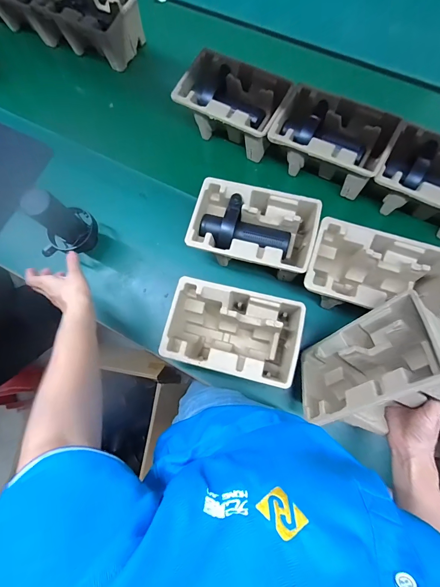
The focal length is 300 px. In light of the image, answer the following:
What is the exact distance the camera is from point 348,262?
1.912 feet

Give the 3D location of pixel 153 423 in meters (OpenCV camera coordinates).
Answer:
(-0.210, 0.408, 0.933)

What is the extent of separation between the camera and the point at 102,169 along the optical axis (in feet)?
2.428

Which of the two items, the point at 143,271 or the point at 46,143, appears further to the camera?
the point at 46,143

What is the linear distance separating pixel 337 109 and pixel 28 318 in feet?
3.212

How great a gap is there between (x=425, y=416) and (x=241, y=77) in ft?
2.344

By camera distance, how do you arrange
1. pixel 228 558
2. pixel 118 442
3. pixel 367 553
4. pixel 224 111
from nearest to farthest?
pixel 228 558 → pixel 367 553 → pixel 224 111 → pixel 118 442

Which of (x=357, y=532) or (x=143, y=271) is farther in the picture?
(x=143, y=271)

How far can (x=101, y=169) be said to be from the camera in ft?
2.430

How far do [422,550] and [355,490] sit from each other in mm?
47

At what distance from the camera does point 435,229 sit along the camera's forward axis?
0.629m

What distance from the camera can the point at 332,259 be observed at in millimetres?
576

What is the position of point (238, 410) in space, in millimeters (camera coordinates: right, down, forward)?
(27, 168, 430)

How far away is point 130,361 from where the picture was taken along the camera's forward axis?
94.9cm

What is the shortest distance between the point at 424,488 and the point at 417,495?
14 mm

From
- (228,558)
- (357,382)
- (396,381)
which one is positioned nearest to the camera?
(228,558)

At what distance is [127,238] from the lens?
69.5 centimetres

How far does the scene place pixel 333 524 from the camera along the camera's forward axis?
0.189 metres

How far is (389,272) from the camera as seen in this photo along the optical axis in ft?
1.810

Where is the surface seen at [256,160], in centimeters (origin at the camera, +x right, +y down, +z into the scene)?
(8.5, -31.0, 69.6)

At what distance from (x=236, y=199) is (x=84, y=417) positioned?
17.16 inches

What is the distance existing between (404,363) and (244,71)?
643mm

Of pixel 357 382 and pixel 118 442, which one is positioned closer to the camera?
pixel 357 382
